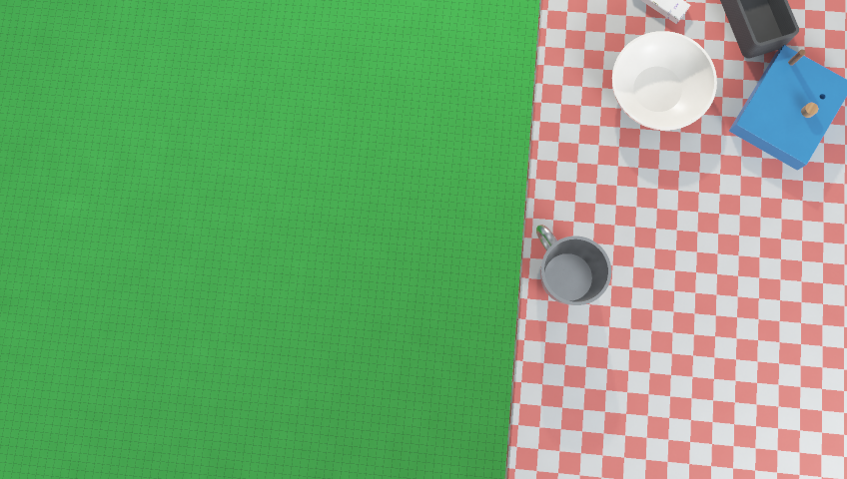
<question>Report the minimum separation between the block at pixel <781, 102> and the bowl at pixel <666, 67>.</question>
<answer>approx. 1.5 inches</answer>
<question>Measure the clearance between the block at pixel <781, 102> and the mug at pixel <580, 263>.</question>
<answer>approx. 8.8 inches</answer>
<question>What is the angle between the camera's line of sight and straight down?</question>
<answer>approx. 10 deg</answer>
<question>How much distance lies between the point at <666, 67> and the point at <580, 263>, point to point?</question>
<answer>approx. 10.2 inches</answer>
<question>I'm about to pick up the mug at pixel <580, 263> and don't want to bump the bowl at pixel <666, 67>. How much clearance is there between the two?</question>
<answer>approx. 6.2 inches</answer>
